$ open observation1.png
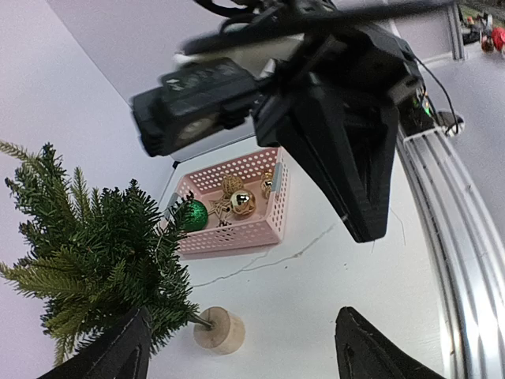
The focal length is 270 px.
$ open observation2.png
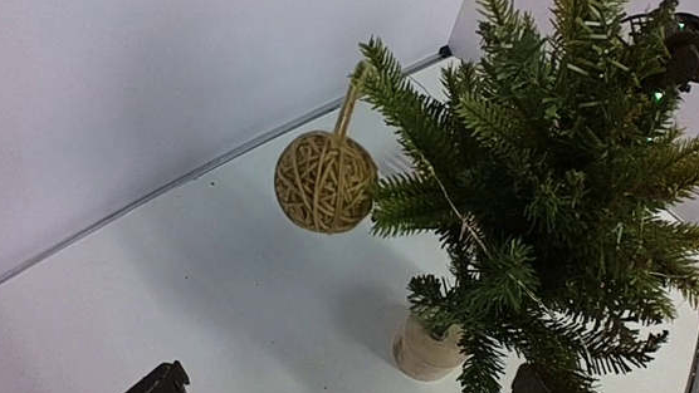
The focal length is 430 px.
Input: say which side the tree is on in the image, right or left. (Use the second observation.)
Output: right
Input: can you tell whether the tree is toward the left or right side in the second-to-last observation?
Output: left
